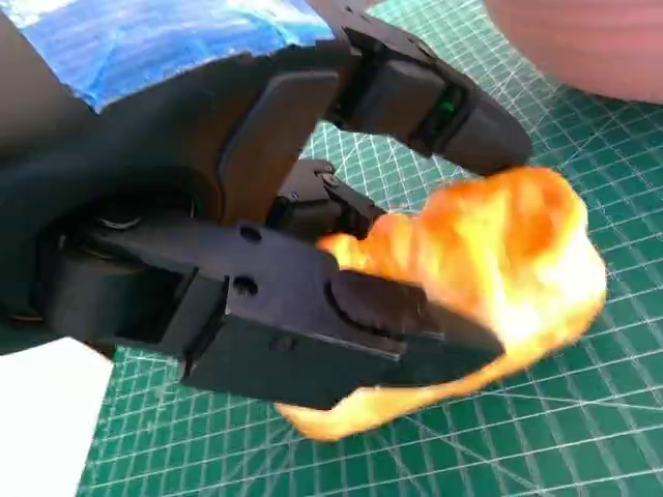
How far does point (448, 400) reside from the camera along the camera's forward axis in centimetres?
13.7

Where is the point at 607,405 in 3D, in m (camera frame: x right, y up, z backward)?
(0.081, -0.045, -0.117)

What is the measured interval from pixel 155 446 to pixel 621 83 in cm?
23.5

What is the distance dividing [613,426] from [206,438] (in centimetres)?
14.3

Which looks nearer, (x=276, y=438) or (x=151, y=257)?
(x=151, y=257)

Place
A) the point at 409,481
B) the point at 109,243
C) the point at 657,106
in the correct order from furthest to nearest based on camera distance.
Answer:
the point at 657,106 > the point at 409,481 > the point at 109,243

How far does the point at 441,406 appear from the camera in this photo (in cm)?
13.6

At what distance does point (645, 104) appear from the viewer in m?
0.18

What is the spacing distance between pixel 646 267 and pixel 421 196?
0.09 metres

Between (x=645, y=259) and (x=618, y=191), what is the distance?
0.108 ft

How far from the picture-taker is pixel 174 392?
0.19m

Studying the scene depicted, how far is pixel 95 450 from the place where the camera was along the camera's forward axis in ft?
0.61

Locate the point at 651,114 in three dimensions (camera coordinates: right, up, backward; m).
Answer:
(0.138, 0.059, -0.173)

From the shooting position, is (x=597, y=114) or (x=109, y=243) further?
(x=597, y=114)

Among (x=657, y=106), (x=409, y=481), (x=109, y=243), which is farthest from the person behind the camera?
(x=657, y=106)

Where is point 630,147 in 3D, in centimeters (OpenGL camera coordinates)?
(12.4, 4.3, -16.7)

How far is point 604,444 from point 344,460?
0.256ft

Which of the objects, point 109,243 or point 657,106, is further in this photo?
point 657,106

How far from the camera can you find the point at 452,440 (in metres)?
0.13

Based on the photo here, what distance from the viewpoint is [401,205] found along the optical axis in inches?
7.87

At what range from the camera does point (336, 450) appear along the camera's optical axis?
14.1 centimetres

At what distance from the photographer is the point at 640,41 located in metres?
0.13
